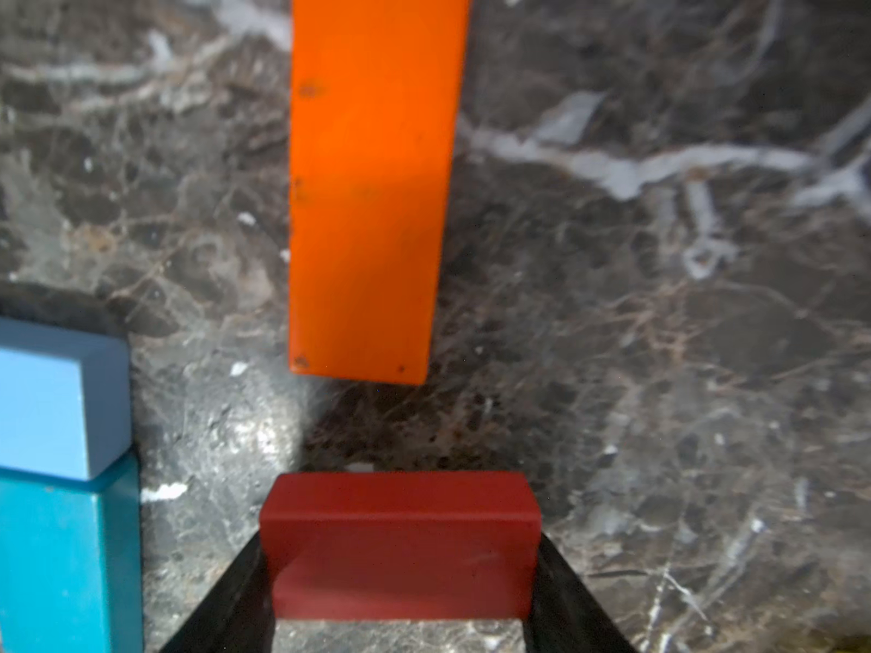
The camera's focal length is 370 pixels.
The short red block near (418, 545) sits 1.9 centimetres from the gripper's fingertips.
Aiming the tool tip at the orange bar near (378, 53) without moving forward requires 0.4 centimetres to the left and 10.0 centimetres up.
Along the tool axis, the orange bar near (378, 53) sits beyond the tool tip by 1.4 centimetres.
